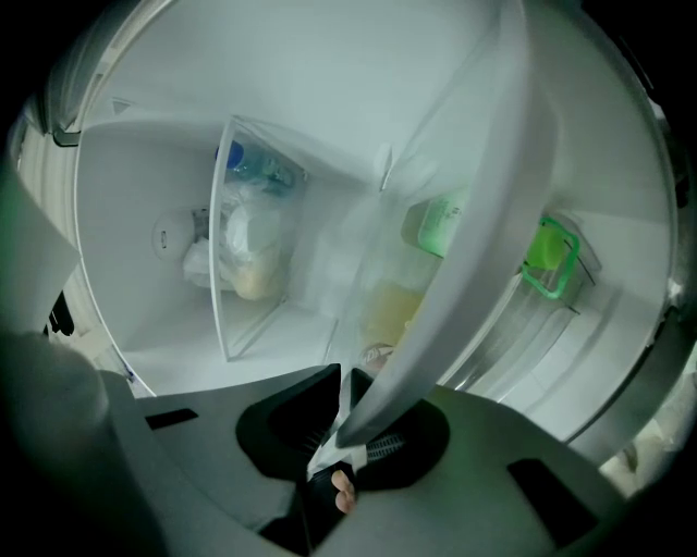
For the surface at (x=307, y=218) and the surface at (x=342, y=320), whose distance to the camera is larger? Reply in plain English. Given the surface at (x=307, y=218) and the surface at (x=342, y=320), the farther one from the lens is the surface at (x=342, y=320).
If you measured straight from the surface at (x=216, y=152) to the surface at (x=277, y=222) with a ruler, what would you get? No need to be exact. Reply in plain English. As the crow flies, the surface at (x=216, y=152) to the surface at (x=277, y=222) is 18 cm.
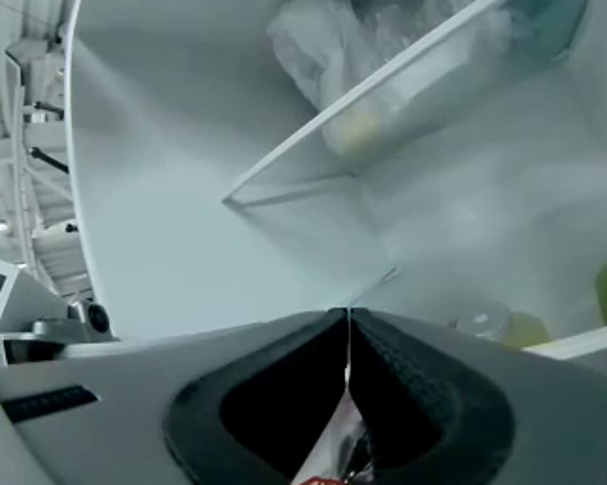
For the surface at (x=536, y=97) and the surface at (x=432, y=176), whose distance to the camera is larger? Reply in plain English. Given the surface at (x=536, y=97) and the surface at (x=432, y=176), the farther one from the lens is the surface at (x=432, y=176).
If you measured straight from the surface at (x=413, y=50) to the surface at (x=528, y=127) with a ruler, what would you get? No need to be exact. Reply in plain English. As the crow flies, the surface at (x=413, y=50) to the surface at (x=528, y=127) is 30 cm.
